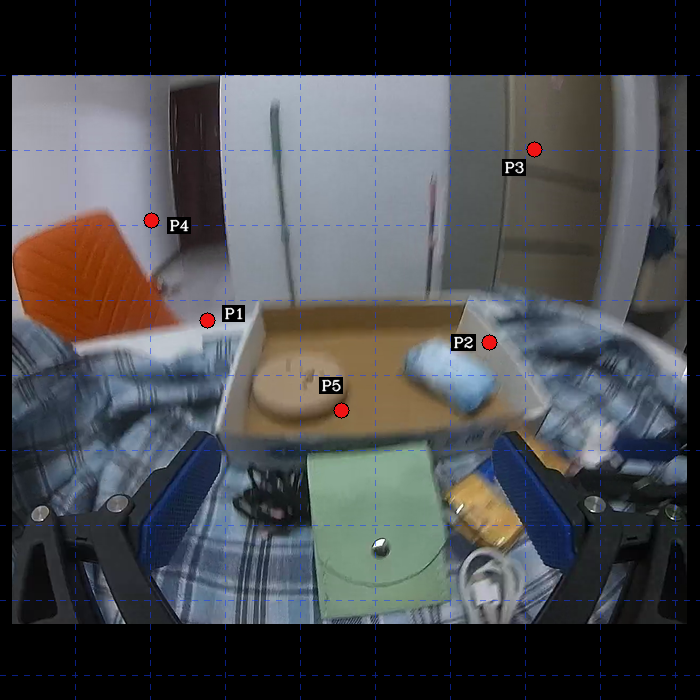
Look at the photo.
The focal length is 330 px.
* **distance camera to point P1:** 2115 mm
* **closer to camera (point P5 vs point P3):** point P5
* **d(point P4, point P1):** 1722 mm
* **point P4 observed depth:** 2784 mm
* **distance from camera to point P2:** 310 mm
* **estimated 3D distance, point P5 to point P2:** 165 mm
